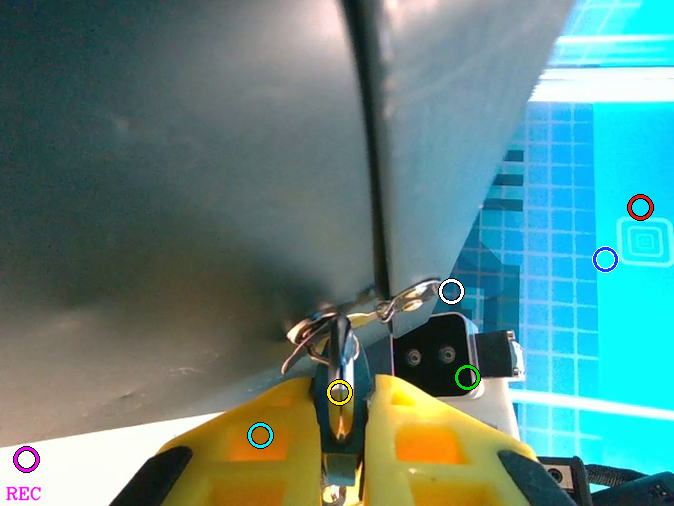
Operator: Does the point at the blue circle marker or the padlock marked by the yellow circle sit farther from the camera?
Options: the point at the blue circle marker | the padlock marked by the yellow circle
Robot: the point at the blue circle marker
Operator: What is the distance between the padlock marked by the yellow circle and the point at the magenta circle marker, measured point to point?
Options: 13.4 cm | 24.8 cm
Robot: 13.4 cm
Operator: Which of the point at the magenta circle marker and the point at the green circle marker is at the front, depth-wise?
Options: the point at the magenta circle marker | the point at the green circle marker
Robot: the point at the magenta circle marker
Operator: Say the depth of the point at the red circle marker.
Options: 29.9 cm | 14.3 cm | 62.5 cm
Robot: 62.5 cm
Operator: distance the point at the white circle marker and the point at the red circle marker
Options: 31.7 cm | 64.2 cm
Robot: 31.7 cm
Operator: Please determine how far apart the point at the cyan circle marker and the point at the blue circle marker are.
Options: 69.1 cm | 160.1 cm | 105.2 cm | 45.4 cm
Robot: 69.1 cm
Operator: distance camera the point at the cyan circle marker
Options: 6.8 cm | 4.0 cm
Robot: 6.8 cm
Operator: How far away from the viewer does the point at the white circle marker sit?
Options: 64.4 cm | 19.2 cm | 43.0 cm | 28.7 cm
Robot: 64.4 cm
